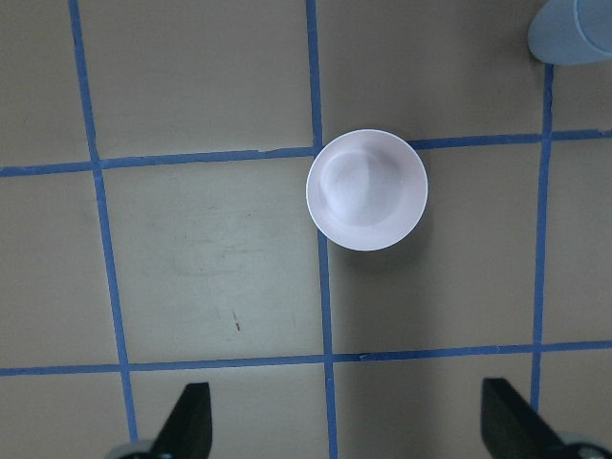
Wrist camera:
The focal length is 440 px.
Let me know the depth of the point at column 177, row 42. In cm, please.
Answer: 45.0 cm
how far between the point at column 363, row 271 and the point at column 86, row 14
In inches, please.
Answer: 15.4 in
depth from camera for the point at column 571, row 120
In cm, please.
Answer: 46.0 cm
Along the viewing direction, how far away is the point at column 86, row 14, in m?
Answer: 0.446 m
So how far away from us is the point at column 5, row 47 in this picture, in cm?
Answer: 45.3 cm
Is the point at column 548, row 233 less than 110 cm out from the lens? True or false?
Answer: True
